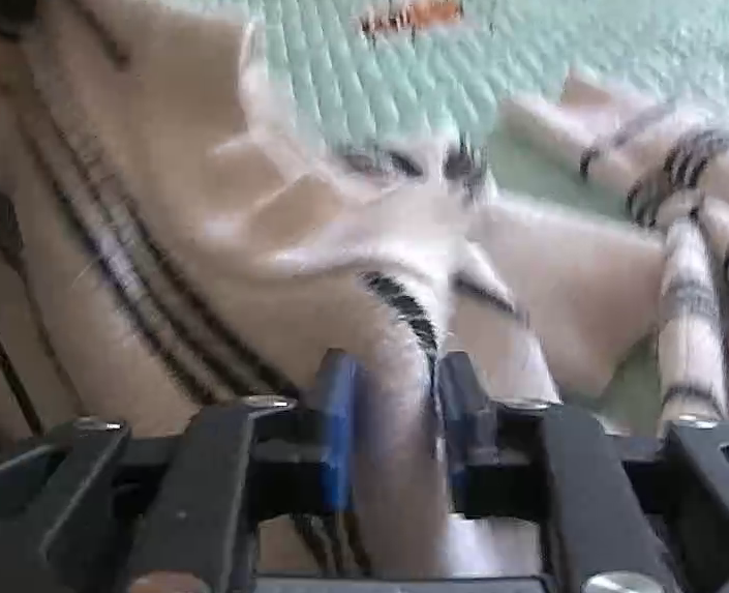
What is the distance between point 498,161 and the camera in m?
0.426

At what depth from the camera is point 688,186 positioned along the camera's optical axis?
353 millimetres

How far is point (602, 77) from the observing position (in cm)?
48.3

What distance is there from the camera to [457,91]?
496 mm

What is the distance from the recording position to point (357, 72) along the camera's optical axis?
0.539 meters

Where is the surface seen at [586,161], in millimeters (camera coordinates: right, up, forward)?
(118, 70, 394)

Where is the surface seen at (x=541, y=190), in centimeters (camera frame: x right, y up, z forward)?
(9.3, 5.5, 39.8)

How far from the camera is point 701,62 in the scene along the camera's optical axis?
1.584 feet

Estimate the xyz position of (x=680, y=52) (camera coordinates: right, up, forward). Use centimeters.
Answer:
(22.7, 16.9, 49.8)

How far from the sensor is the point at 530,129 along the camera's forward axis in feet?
1.420

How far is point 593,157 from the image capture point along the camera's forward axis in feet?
1.283

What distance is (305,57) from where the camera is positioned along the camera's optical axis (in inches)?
22.50
